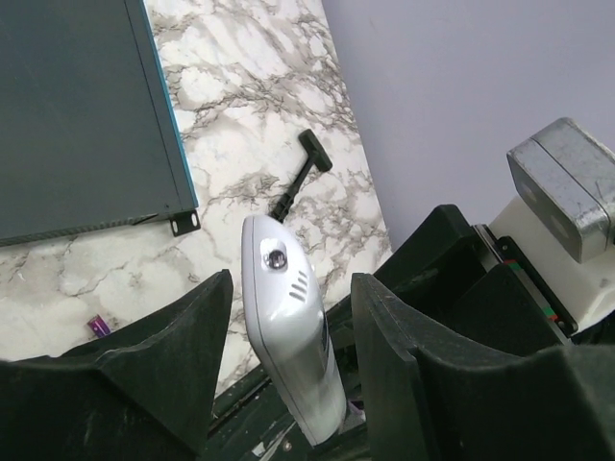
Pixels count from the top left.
Operator: Guess how far the spot at pixel 551,272 is from the lens. Give it in meters. Use a full sentence.
Robot: From the lens, the spot at pixel 551,272 is about 0.158 meters away.
Operator: What is the depth value of the spot at pixel 159,137 (meters)? Use a full sentence.
Robot: From where the picture was taken, the spot at pixel 159,137 is about 0.338 meters away.
Operator: how far is it the spot at pixel 551,272 to the spot at pixel 49,334
Give it in meters. Use a full sentence.
Robot: Measured in 3D, the distance from the spot at pixel 551,272 to the spot at pixel 49,334 is 0.327 meters.
Operator: In this image, is the spot at pixel 558,250 over 0.3 meters away from the camera? True or false?
Robot: false
Operator: Is the distance from the camera to the spot at pixel 29,303 smaller than the distance from the camera to the spot at pixel 455,282? True or false?
Robot: false
Operator: Estimate the camera's range to the spot at pixel 534,152. Give it in meters. Use a full sentence.
Robot: In this image, the depth of the spot at pixel 534,152 is roughly 0.131 meters.
